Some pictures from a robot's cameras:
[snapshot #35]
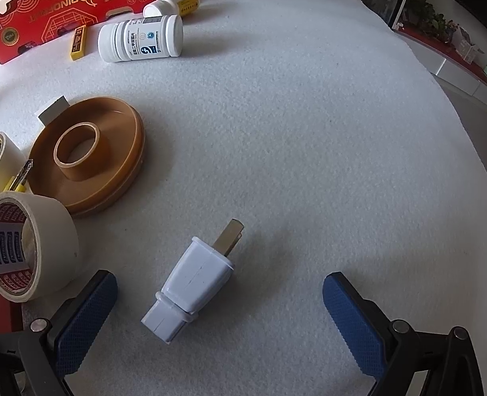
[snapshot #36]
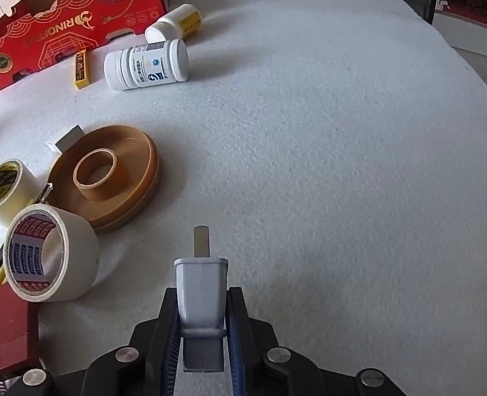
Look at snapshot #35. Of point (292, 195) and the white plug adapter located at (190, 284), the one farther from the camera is point (292, 195).
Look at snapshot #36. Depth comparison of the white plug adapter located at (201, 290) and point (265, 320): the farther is point (265, 320).
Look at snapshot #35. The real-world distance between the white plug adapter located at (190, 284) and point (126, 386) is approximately 0.069 meters.
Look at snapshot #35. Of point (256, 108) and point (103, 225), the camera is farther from point (256, 108).
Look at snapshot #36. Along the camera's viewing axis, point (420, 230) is 0.157 meters out.
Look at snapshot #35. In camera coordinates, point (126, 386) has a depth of 0.081 meters.
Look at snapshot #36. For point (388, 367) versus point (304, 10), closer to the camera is point (388, 367).
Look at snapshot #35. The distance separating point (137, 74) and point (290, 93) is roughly 0.123 meters.
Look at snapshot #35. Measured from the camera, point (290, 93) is 0.170 meters away.
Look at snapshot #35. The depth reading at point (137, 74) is 0.170 meters.
